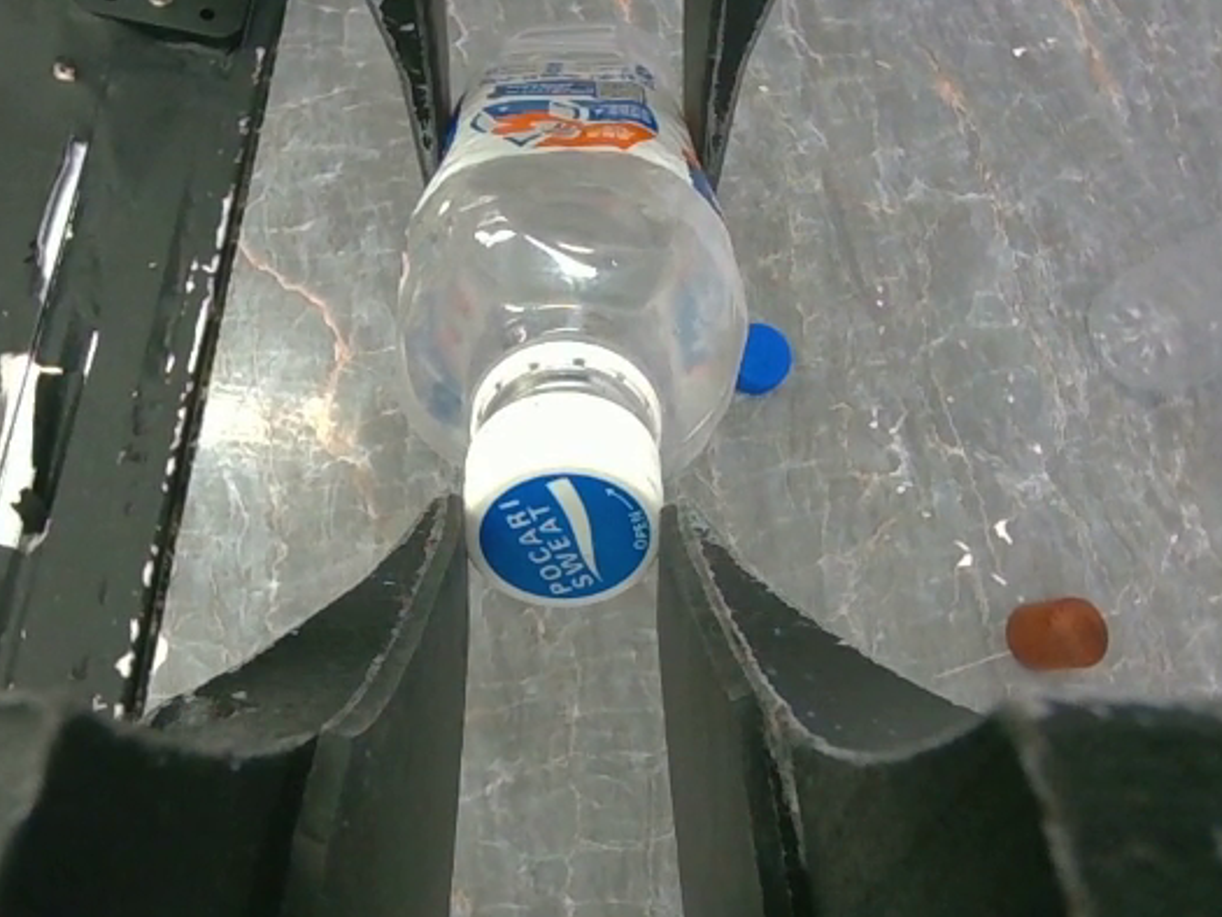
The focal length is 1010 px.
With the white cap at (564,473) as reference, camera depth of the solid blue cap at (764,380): farther.
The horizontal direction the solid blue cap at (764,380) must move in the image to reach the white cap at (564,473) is left.
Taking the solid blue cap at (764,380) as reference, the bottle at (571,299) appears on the left side in the photo.
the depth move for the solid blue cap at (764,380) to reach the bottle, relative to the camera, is closer
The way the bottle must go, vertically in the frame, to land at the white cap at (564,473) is down.
